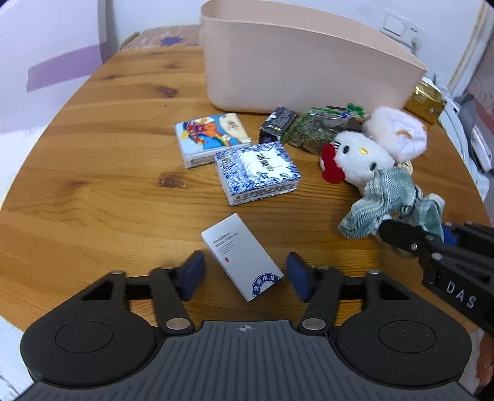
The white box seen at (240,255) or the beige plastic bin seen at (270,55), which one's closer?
The white box is closest.
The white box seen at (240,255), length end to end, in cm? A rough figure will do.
Roughly 6 cm at its longest.
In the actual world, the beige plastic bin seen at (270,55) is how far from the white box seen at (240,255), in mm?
182 mm or so.
